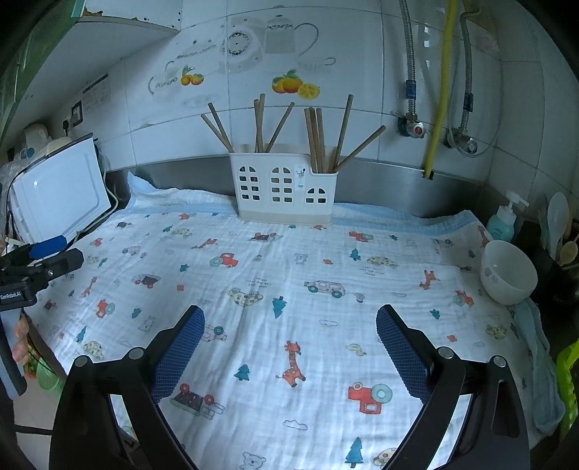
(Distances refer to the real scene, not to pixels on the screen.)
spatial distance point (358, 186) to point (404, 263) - 0.208 metres
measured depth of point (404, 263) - 0.330 metres
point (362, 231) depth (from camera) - 0.409 metres
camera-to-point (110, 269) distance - 0.320 metres
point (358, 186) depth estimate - 0.460 metres
